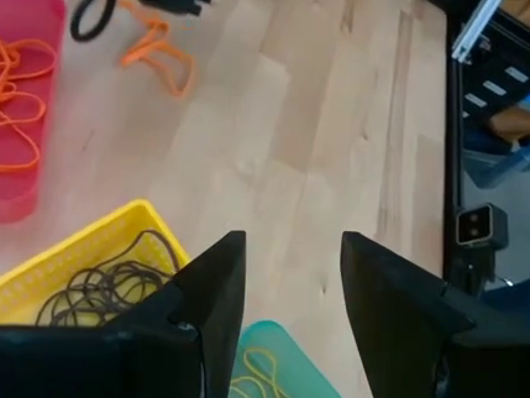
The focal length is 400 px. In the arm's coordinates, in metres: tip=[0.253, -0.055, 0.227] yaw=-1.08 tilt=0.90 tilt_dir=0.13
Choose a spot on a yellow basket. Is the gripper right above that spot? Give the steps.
Yellow basket: pixel (4, 303)
Spot straight below the gripper: (136, 338)
Error right in the picture ≈ -0.090 m
Error up in the picture ≈ 0.015 m
Picture right, in the arm's axes = (cos(yaw), sin(yaw)) = (cos(-1.08), sin(-1.08)) = (0.471, -0.882)
Picture up, in the arm's axes = (-sin(yaw), cos(yaw)) = (0.882, 0.471)
Move = error right · picture right + error up · picture up = -0.090 · (0.471, -0.882) + 0.015 · (0.882, 0.471) = (-0.029, 0.086) m
Target = tip + move = (0.253, -0.055) + (-0.029, 0.086) = (0.224, 0.031) m
Distance to move = √((-0.029)² + 0.086²) = 0.091 m
Lined up (within 0.02 m)? 0.091 ≥ 0.02, so no
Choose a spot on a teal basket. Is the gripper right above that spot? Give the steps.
Teal basket: pixel (300, 381)
Spot straight below the gripper: (136, 338)
Error right in the picture ≈ 0.121 m
Error up in the picture ≈ -0.028 m
Picture right, in the arm's axes = (cos(yaw), sin(yaw)) = (cos(-1.08), sin(-1.08)) = (0.471, -0.882)
Picture up, in the arm's axes = (-sin(yaw), cos(yaw)) = (0.882, 0.471)
Move = error right · picture right + error up · picture up = 0.121 · (0.471, -0.882) + (-0.028) · (0.882, 0.471) = (0.032, -0.120) m
Target = tip + move = (0.253, -0.055) + (0.032, -0.120) = (0.285, -0.175) m
Distance to move = √(0.032² + (-0.120)²) = 0.124 m
Lined up (within 0.02 m)? 0.124 ≥ 0.02, so no
